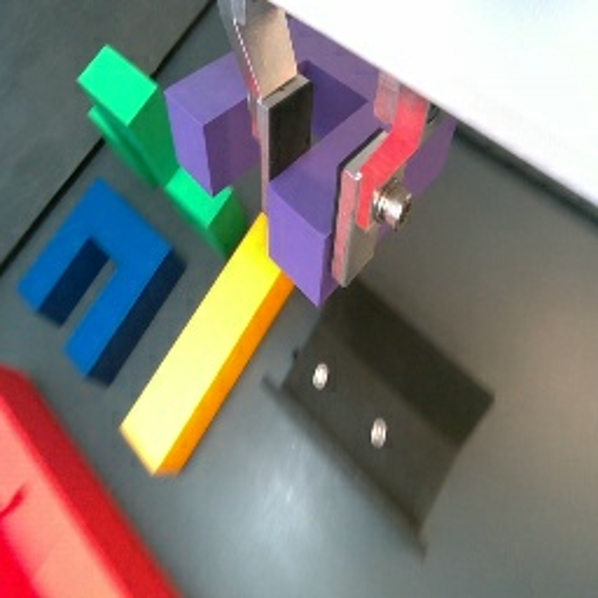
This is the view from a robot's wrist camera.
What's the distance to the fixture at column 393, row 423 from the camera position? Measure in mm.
258mm
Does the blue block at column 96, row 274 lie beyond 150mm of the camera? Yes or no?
yes
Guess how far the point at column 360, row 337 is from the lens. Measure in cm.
26.8cm
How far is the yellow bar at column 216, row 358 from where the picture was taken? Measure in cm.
25.8cm
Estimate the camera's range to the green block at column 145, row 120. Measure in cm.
25.5cm
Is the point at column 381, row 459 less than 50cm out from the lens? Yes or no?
yes
